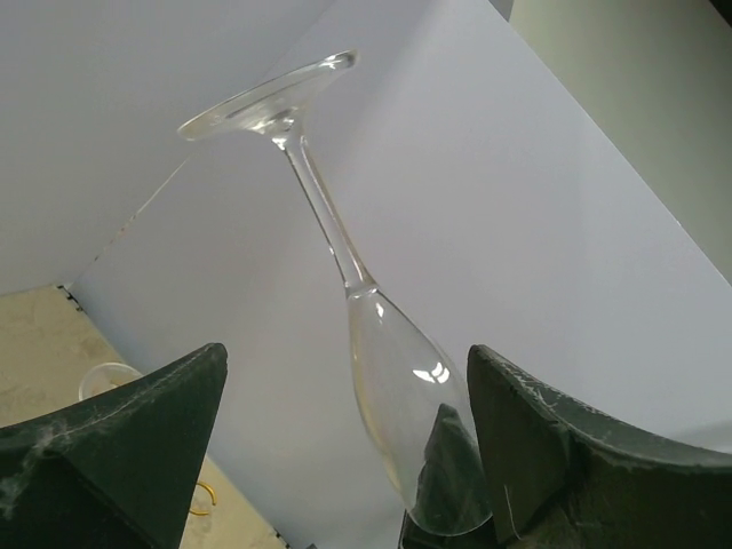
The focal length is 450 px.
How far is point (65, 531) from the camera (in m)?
0.070
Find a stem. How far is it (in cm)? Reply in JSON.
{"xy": [355, 275], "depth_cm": 18.8}
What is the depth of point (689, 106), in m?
1.794
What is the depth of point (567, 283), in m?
0.742
